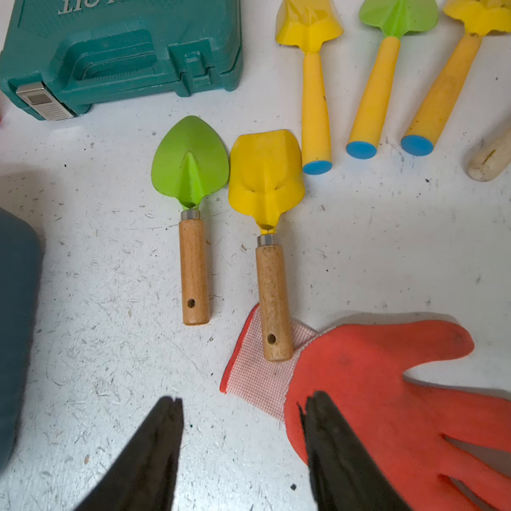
Query: what's the in-plane offset to the yellow shovel at pixel (308, 25) from the tool tip's line
Result: Slide 0.065 metres to the right and 0.144 metres up.
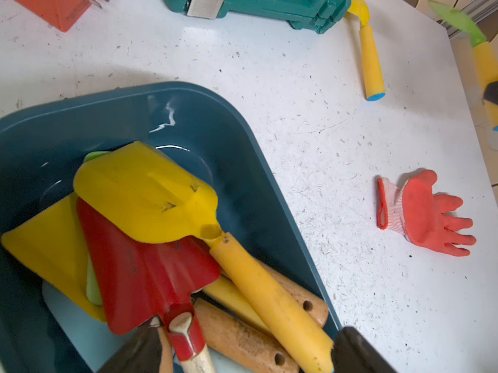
Query: what's the in-plane offset to the dark teal storage box at pixel (11, 173) from the tool tip's line
Result: Slide 0.126 metres to the left and 0.040 metres up.
